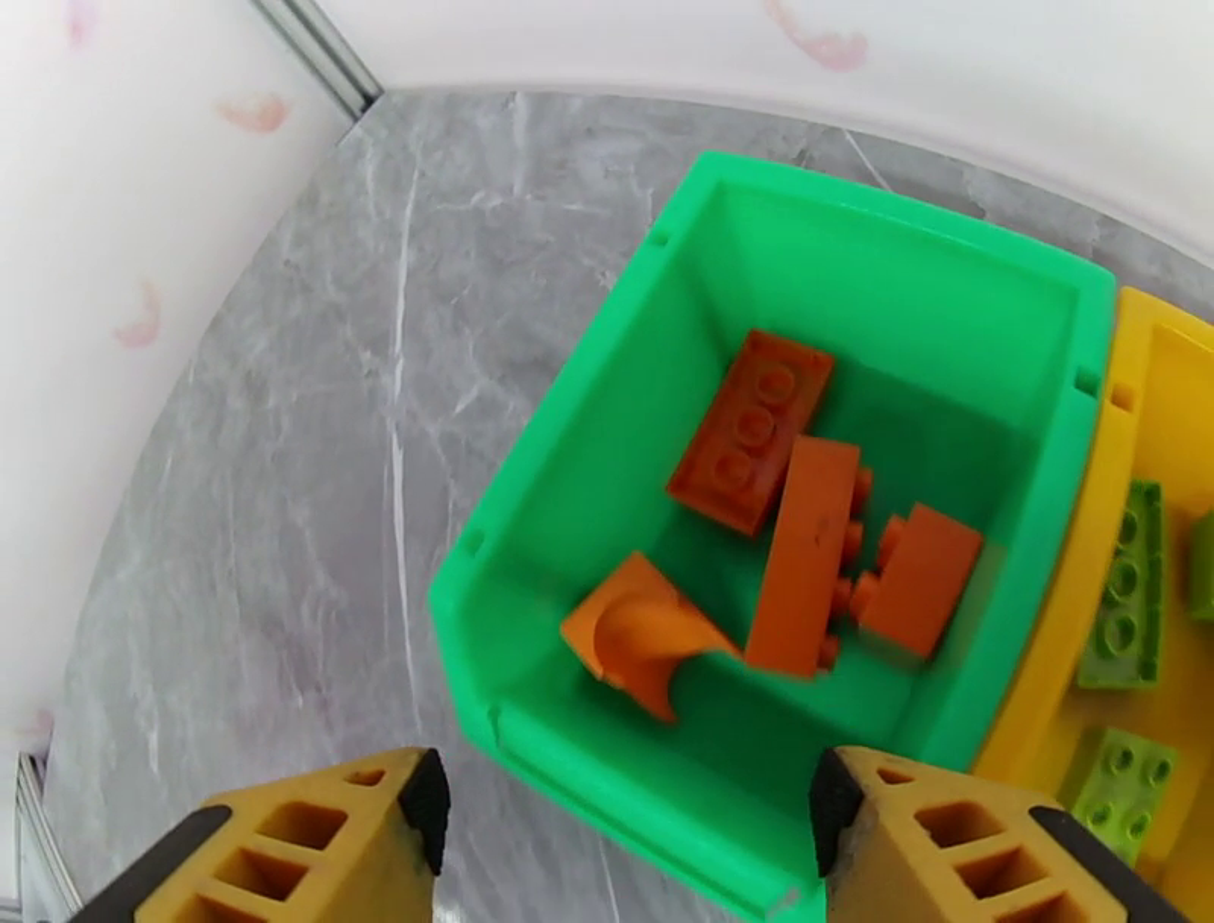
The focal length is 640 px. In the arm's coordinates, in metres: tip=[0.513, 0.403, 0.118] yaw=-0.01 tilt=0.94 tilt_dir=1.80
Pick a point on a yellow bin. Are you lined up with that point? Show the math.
Yellow bin: at (1063, 607)
Going straight down, the gripper lands at: (734, 755)
Offset right in the picture ≈ 0.078 m
Offset up in the picture ≈ 0.022 m
Picture right, in the arm's axes = (cos(yaw), sin(yaw)) = (cos(-0.01), sin(-0.01)) = (1.000, -0.010)
Picture up, in the arm's axes = (-sin(yaw), cos(yaw)) = (0.010, 1.000)
Move = offset right × picture right + offset up × picture up = 0.078 × (1.000, -0.010) + 0.022 × (0.010, 1.000) = (0.078, 0.021) m
Goal = tip + move = (0.513, 0.403) + (0.078, 0.021) = (0.591, 0.424) m
Distance to move = √(0.078² + 0.021²) = 0.081 m
Lined up (within 0.02 m)? 0.081 ≥ 0.02, so no
